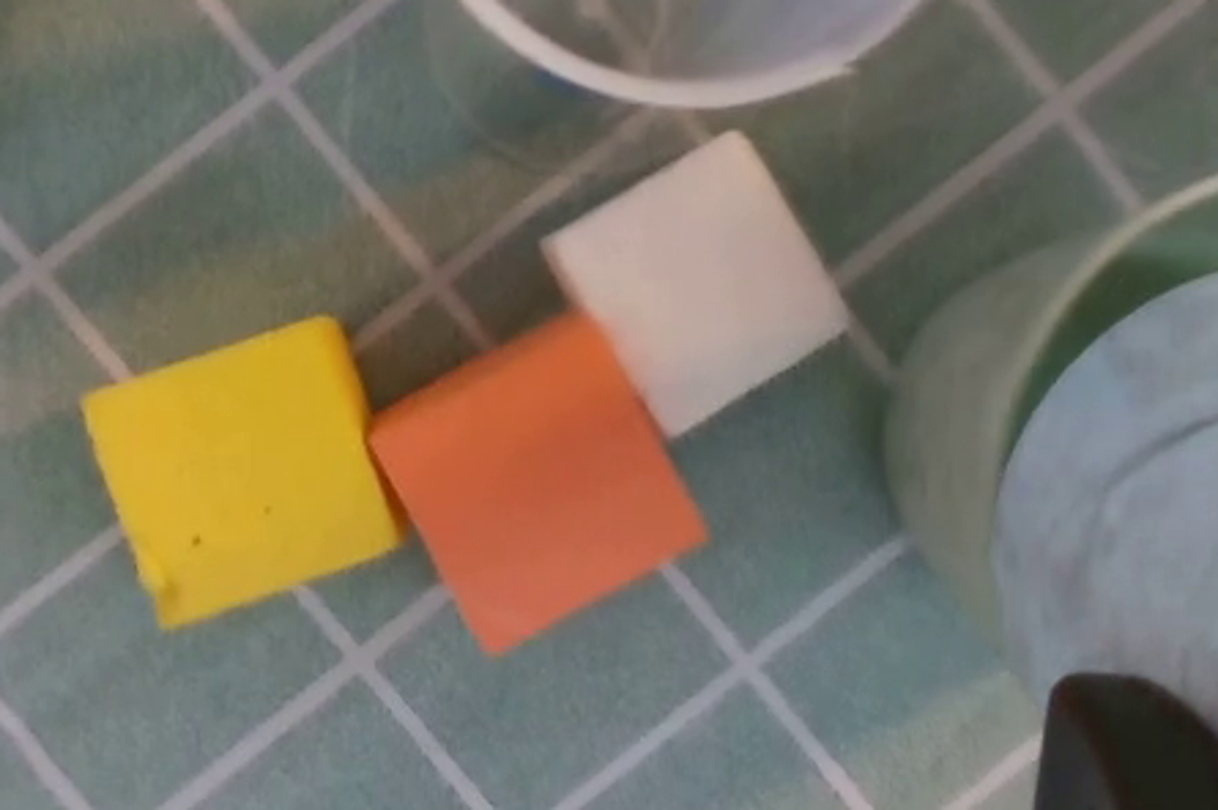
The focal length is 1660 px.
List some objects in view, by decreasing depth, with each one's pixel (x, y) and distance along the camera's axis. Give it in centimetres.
1. white cube: [702, 277], 23.7 cm
2. orange cube: [535, 477], 22.9 cm
3. yellow cube: [244, 472], 22.5 cm

